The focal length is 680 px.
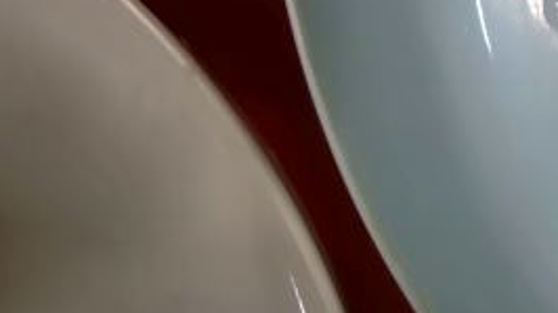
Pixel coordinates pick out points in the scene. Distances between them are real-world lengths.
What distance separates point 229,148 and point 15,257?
4.7 centimetres

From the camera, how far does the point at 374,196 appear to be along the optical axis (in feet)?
0.30

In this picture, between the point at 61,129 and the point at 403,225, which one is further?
the point at 61,129

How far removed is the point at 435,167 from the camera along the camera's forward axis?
0.09 metres

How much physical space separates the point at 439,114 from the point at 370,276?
2.8cm

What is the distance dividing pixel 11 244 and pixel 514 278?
0.09m

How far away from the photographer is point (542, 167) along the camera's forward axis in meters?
0.08

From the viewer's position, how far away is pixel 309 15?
0.294 feet

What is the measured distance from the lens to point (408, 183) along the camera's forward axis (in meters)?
0.09

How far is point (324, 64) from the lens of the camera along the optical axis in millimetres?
90

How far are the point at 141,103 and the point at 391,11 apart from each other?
0.136 feet

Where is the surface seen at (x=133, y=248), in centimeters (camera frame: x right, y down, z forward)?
(-2.3, 1.5, 11.3)

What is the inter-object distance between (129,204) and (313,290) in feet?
0.11

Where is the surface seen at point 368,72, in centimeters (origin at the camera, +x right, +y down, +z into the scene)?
(1.2, -1.1, 8.9)

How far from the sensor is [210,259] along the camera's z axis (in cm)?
10.6

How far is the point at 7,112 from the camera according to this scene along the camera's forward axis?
0.381 ft

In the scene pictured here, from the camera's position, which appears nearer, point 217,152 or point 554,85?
point 554,85

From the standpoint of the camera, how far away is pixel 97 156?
0.11 metres

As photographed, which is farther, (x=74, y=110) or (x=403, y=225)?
(x=74, y=110)

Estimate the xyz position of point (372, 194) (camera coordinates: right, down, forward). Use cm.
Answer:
(1.3, 0.5, 9.1)

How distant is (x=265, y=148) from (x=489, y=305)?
3.9 cm
